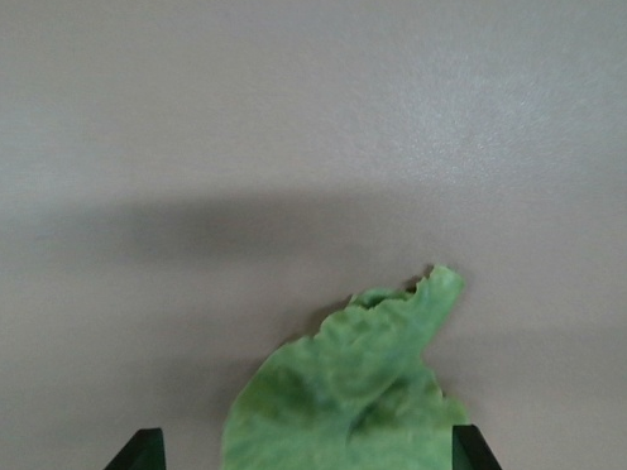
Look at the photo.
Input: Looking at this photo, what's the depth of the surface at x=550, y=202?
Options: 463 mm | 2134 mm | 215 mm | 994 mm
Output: 215 mm
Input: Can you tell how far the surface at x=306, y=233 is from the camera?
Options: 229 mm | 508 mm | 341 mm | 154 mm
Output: 229 mm
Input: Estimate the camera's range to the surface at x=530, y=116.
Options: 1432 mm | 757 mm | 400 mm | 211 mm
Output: 211 mm
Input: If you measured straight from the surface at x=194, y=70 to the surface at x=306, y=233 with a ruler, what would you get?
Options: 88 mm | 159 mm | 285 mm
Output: 88 mm
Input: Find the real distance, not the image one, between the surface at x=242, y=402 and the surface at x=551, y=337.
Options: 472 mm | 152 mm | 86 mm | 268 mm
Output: 152 mm
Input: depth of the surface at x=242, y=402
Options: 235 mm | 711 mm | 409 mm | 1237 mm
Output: 235 mm
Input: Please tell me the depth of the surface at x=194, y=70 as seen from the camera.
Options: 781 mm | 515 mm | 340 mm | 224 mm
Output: 224 mm
